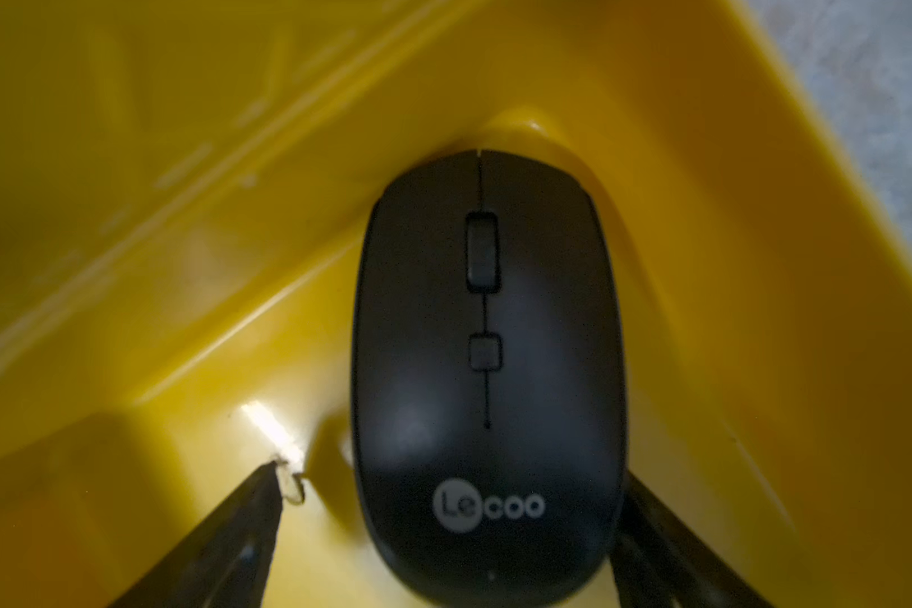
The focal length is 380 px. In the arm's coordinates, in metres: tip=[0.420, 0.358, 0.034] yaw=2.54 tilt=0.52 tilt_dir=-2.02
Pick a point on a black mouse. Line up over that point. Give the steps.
Black mouse: at (487, 377)
Going straight down, the gripper lands at: (456, 487)
Gap right in the picture ≈ 0.007 m
Gap up in the picture ≈ 0.028 m
Picture right, in the arm's axes = (cos(yaw), sin(yaw)) = (cos(2.54), sin(2.54)) = (-0.824, 0.566)
Picture up, in the arm's axes = (-sin(yaw), cos(yaw)) = (-0.566, -0.824)
Move = gap right · picture right + gap up · picture up = 0.007 · (-0.824, 0.566) + 0.028 · (-0.566, -0.824) = (-0.022, -0.019) m
Goal = tip + move = (0.420, 0.358) + (-0.022, -0.019) = (0.398, 0.339) m
Length of the move = √((-0.022)² + (-0.019)²) = 0.029 m
Lined up already (within 0.02 m)? 0.029 ≥ 0.02, so no
